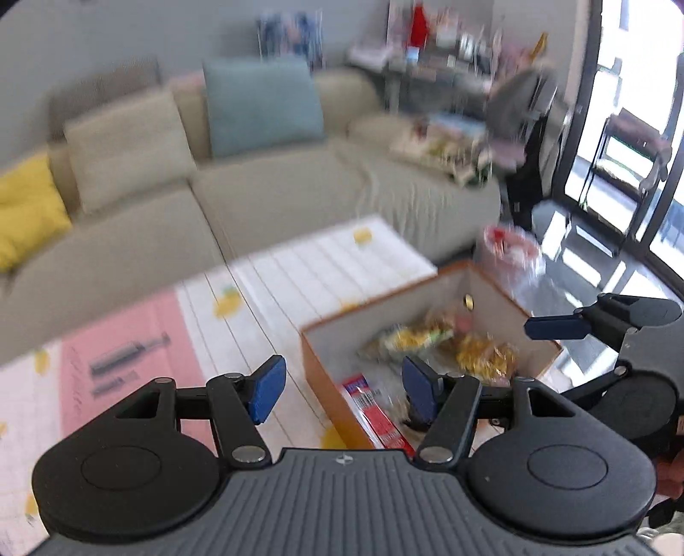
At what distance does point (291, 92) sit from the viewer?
3.397 feet

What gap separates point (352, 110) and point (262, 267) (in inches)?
40.93

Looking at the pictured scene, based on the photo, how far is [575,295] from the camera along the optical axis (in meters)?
1.719

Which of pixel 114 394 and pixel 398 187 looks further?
pixel 398 187

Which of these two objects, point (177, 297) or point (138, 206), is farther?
point (138, 206)

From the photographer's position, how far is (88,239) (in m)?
0.668

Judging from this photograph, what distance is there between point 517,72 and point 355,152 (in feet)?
2.472

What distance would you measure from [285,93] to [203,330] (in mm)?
950

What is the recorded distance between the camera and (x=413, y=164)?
3.504ft

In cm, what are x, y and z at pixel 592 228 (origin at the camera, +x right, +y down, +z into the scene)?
(166.5, -38.8, 163.7)

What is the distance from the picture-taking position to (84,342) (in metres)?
0.458

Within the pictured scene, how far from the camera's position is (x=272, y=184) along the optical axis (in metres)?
0.875

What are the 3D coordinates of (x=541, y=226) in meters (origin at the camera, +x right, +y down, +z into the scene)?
(1.373, -0.418, 1.894)

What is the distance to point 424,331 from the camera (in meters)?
0.451

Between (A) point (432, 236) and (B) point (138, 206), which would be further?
(A) point (432, 236)

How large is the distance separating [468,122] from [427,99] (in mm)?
415

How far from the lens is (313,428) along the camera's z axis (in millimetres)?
394
